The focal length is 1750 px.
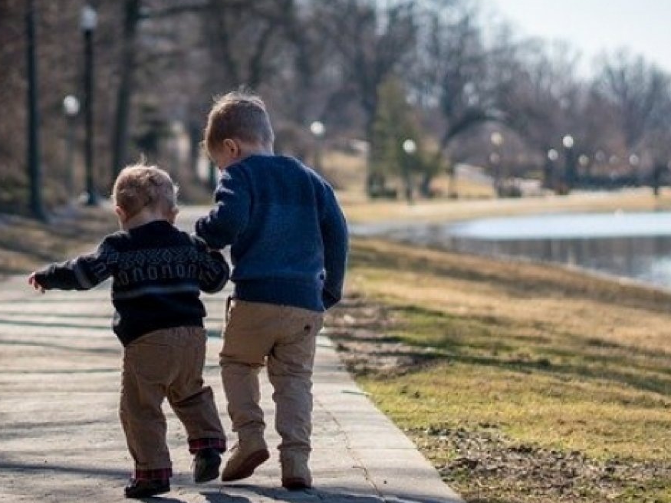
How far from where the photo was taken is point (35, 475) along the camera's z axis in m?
7.00

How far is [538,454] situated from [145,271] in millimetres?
1990

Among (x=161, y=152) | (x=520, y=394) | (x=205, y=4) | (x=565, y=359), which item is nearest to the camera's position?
(x=520, y=394)

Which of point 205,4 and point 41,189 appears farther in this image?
point 205,4

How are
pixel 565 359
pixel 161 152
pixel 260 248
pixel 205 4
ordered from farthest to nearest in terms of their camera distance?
pixel 161 152
pixel 205 4
pixel 565 359
pixel 260 248

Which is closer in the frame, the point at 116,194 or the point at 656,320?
the point at 116,194

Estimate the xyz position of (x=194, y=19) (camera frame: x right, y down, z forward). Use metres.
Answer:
(-4.62, -7.60, 57.32)

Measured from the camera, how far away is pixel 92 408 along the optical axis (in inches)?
352

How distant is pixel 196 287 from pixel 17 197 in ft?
93.8

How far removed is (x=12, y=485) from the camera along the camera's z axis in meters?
6.77

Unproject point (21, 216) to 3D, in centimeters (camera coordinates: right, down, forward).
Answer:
(-552, -61, 3074)

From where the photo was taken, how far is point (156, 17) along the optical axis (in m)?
44.4

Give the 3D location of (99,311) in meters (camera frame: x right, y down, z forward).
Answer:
(-2.03, 0.52, 15.05)

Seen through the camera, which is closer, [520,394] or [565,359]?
[520,394]

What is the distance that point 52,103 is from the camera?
41.2m

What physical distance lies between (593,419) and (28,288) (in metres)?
10.2

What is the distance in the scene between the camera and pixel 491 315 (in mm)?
16245

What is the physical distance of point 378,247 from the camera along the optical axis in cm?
3144

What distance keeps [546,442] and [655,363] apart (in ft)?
17.3

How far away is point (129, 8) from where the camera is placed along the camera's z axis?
43349 millimetres

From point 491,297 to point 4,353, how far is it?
9.26m

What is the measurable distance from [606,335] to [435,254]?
16.0 metres

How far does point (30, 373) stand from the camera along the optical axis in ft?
35.0
